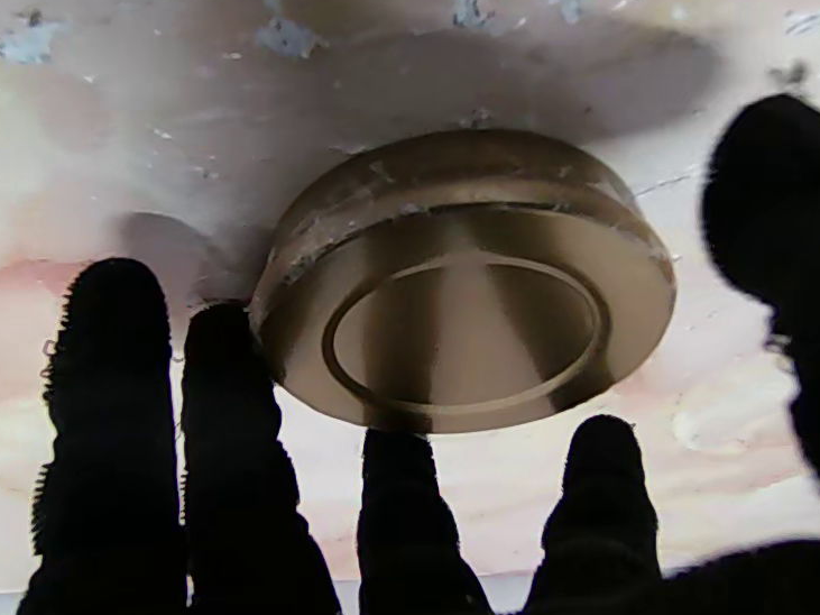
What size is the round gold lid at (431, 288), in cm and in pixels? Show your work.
Actual size ≈ 7.2 cm
Endpoints: (250, 327), (660, 239)
Size in the image = sqrt((660 - 250)^2 + (327 - 239)^2) = 419 px
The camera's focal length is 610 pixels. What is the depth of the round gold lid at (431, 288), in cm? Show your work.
Distance from the camera = focal length * actual size / size in the image = 610 * 7.2 / 419 = 10.5 cm
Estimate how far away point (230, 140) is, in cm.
10.8
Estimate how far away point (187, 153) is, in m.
0.110
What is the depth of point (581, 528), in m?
0.117
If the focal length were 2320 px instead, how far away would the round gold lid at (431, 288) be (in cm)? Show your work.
Distance from the camera = focal length * actual size / size in the image = 2320 * 7.2 / 419 = 39.9 cm
